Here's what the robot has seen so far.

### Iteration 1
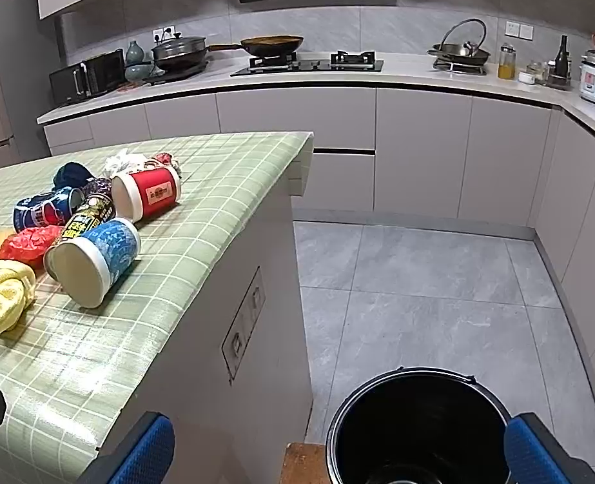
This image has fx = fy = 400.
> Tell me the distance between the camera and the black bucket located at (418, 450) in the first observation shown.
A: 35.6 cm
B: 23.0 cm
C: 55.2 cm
C
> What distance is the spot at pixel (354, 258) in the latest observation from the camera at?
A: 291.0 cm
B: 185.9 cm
B

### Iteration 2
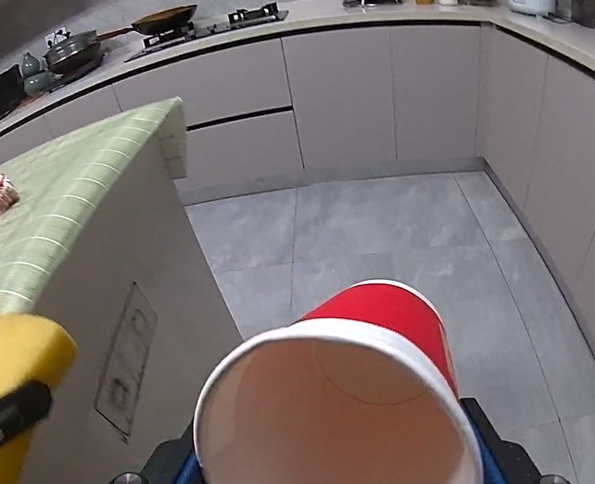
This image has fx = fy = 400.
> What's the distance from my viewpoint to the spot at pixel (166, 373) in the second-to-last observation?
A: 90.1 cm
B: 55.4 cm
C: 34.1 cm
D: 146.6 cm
C
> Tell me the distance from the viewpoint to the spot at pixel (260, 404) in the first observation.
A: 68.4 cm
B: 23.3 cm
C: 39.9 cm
A
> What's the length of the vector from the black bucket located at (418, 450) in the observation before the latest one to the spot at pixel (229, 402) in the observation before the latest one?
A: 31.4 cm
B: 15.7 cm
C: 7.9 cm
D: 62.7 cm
A
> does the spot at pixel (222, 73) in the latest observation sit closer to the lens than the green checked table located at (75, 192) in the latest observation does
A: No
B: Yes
A
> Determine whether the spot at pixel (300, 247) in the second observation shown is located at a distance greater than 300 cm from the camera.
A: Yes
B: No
B
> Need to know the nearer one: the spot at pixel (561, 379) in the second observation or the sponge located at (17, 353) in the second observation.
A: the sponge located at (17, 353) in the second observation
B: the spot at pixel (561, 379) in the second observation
A
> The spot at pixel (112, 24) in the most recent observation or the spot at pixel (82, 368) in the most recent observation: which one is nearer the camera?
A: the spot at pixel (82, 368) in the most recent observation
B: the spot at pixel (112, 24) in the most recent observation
A
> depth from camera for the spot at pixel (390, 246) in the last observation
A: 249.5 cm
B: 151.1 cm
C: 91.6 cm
B
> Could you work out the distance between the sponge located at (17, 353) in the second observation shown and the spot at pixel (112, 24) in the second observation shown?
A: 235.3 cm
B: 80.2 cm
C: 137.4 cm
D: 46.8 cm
A
